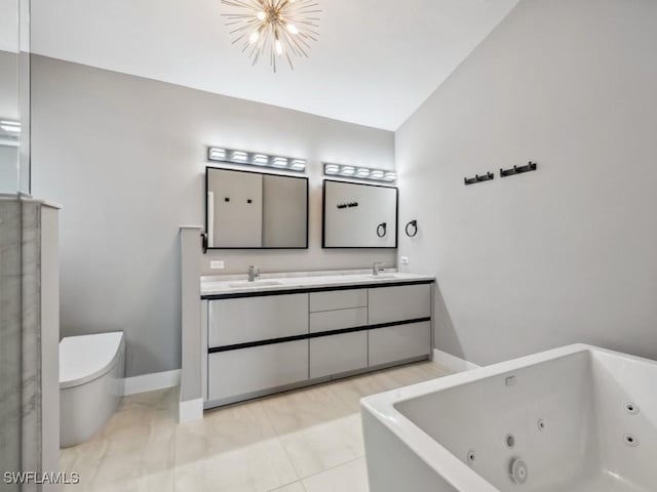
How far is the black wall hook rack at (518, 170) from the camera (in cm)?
222.3
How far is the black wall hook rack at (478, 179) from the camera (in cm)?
252.1
